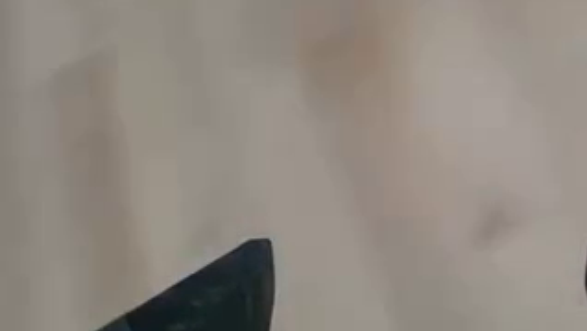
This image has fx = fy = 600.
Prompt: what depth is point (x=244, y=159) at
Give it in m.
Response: 0.283m.

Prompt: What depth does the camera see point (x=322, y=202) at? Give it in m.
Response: 0.264m.

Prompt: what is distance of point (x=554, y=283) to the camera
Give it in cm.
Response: 22.1cm.

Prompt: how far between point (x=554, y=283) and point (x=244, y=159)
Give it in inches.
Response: 5.7in.

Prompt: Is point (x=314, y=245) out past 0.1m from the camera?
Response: Yes.

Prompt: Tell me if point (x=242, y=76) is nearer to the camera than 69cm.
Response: Yes.

